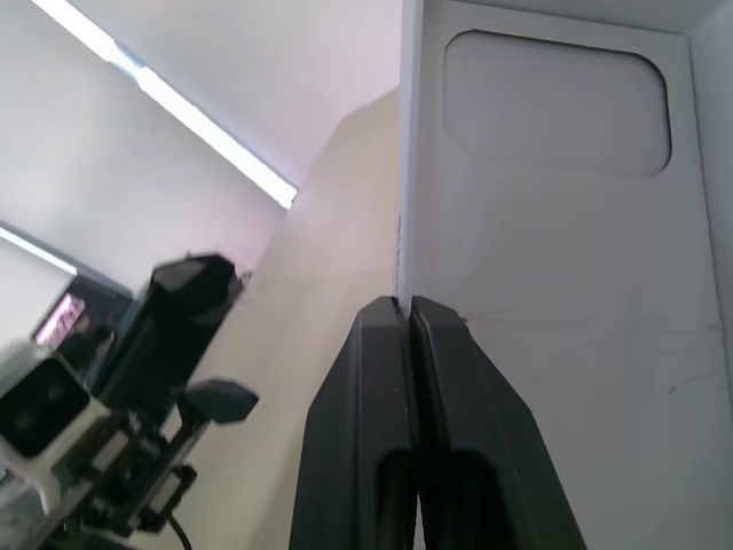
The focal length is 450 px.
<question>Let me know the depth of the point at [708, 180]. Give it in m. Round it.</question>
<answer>I'd say 0.14 metres.</answer>
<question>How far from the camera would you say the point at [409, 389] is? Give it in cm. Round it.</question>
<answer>I'd estimate 7 centimetres.</answer>
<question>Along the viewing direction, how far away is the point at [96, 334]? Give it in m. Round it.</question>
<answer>The depth is 0.26 metres.</answer>
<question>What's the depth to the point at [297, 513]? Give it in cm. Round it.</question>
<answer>Its depth is about 6 centimetres.</answer>
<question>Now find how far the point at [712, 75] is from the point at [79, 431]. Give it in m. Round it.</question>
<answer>approx 0.31 metres</answer>
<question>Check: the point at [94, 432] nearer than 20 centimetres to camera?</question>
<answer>No.</answer>
